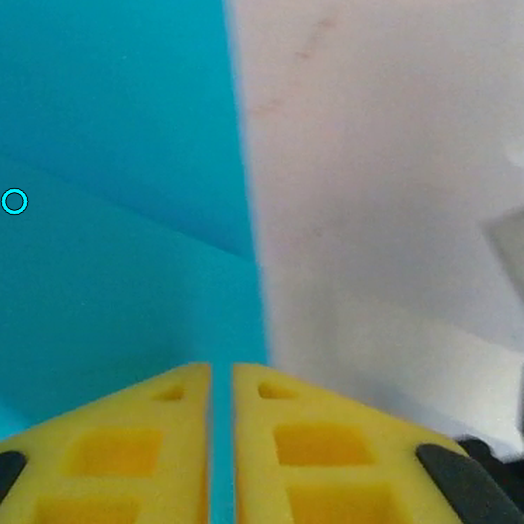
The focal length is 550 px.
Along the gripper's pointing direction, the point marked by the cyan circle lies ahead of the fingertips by 0.008 metres.
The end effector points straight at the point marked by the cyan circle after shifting 0.033 metres to the left and 0.032 metres up.
